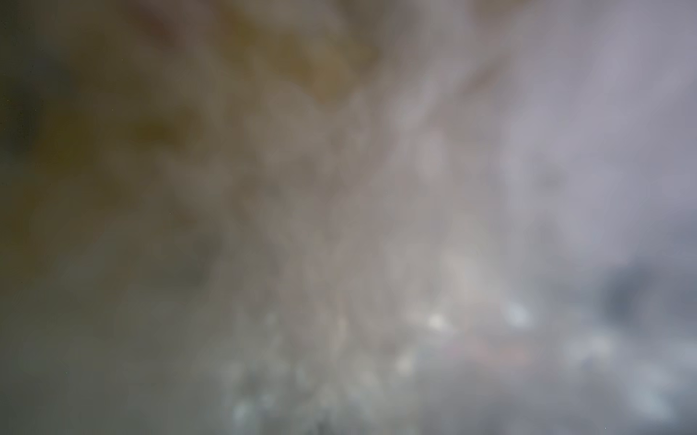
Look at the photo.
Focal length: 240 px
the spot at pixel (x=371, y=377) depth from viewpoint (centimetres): 6.0
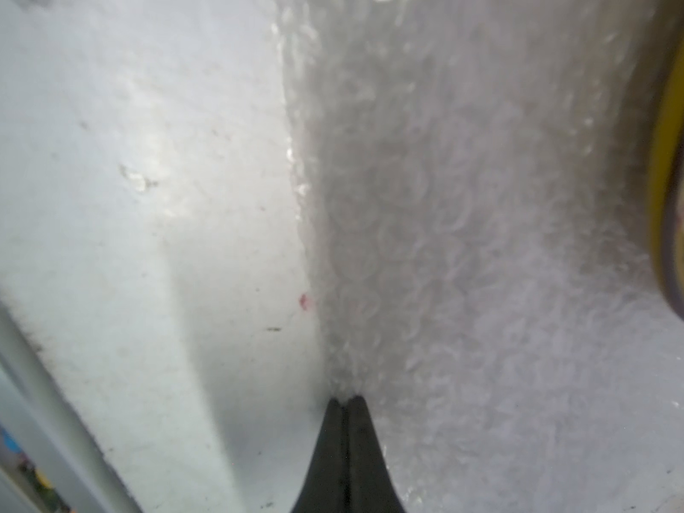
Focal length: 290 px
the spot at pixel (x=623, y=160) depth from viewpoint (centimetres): 7.8
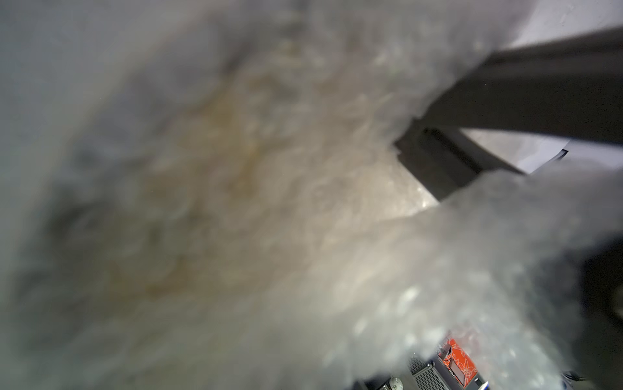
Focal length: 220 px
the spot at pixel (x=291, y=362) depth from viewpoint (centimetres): 7.9
